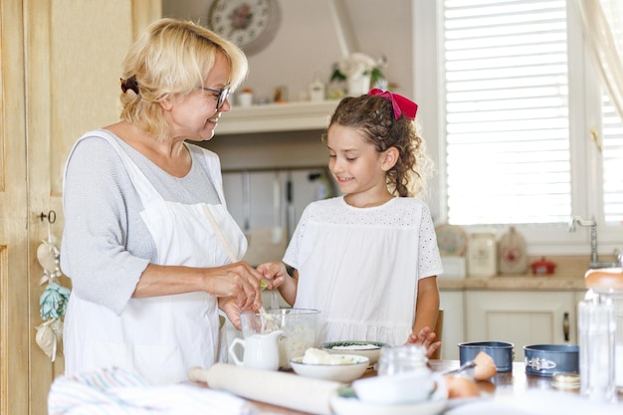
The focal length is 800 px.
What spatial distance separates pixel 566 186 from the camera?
375 cm

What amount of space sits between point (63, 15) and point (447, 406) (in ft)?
7.01

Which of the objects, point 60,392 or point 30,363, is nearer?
point 60,392

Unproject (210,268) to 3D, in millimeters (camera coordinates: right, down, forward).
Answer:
(-200, 120, 1591)

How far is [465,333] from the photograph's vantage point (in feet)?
11.3

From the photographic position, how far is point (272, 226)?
165 inches

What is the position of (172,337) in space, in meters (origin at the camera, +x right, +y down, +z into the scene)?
(-0.29, 0.27, 1.67)

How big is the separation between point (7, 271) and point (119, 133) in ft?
3.10

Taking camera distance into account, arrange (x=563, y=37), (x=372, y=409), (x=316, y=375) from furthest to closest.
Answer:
(x=563, y=37) → (x=316, y=375) → (x=372, y=409)

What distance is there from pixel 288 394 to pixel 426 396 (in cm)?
21

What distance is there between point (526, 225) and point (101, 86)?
2080 mm

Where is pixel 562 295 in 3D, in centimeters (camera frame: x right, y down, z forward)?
(105, 37, 335)

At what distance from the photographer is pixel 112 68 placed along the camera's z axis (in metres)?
2.88

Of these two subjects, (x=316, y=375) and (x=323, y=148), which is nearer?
(x=316, y=375)

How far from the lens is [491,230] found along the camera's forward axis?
150 inches

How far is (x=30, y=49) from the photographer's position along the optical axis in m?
2.59

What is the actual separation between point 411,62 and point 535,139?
2.36 ft

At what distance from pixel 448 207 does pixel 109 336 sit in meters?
2.52

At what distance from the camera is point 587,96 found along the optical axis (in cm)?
373

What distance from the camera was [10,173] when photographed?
250 cm

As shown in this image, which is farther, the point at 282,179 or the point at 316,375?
the point at 282,179

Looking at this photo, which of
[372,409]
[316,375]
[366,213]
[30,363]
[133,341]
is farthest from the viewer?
[30,363]

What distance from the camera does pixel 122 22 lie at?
294 cm
